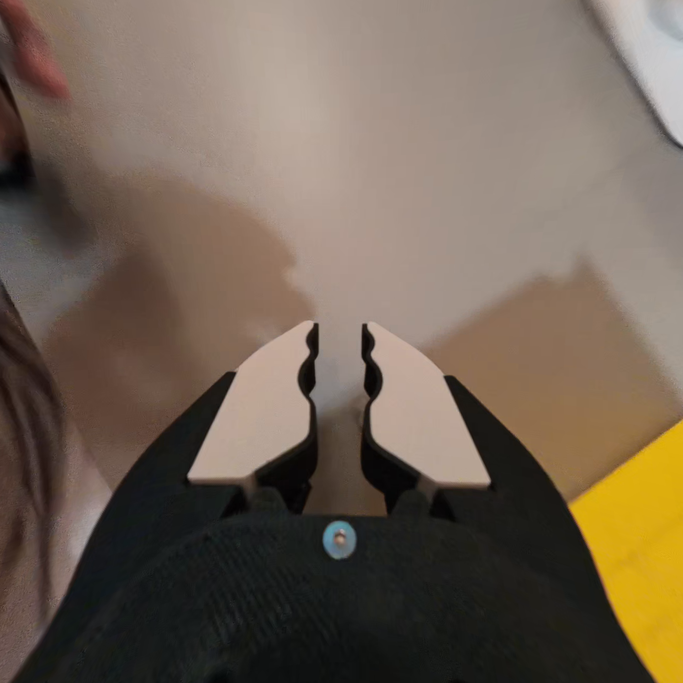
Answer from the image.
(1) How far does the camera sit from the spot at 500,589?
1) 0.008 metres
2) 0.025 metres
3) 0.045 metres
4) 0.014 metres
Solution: 3
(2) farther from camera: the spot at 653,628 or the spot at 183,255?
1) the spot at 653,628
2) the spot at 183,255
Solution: 2
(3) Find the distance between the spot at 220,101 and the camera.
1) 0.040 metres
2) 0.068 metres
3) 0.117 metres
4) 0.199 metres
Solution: 4
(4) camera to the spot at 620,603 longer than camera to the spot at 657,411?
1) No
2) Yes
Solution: 1
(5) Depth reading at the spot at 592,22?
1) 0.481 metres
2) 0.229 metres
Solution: 2
